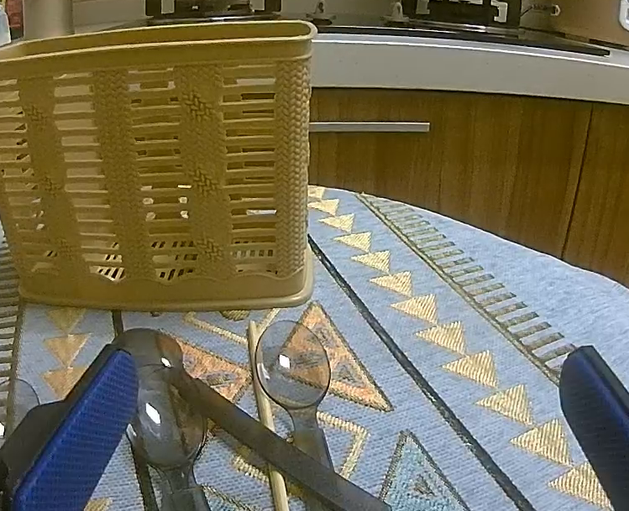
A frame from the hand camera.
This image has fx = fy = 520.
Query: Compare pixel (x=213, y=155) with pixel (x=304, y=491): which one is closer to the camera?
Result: pixel (x=304, y=491)
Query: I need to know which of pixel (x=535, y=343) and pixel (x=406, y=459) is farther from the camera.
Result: pixel (x=535, y=343)
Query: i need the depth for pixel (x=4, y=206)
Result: 10.0 inches
